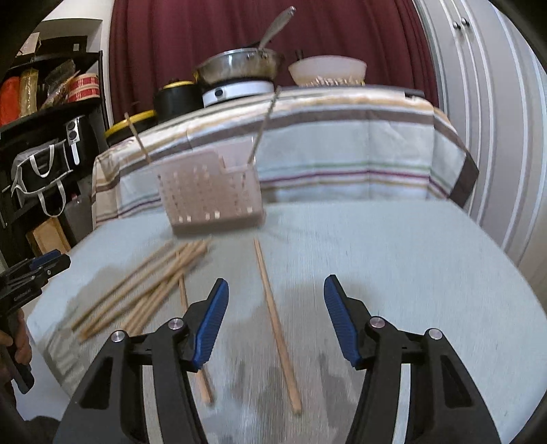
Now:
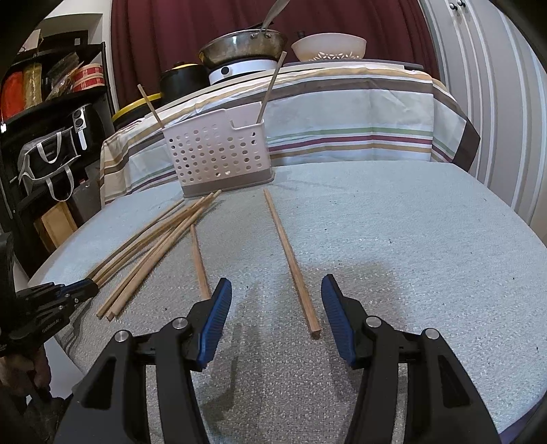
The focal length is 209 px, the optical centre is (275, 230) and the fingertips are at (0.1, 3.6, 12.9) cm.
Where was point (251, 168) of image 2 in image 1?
[241, 211]
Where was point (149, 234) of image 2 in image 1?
[138, 282]
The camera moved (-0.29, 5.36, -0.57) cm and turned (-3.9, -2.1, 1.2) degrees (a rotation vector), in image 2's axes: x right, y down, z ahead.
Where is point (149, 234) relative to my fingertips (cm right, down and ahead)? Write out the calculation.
Match in image 1: (138, 282)
Lens distortion: too large to triangulate
Depth ~ 26.8 cm
Right of the camera ~ -18.5 cm
Down from the camera ~ 0.7 cm
From the fingertips = (right, down, depth) - fingertips = (-18.5, 0.7, 26.8) - (0.1, 3.6, 12.9) = (-18.6, -2.9, 13.9) cm
If I closed now, would that point be between the fingertips? no
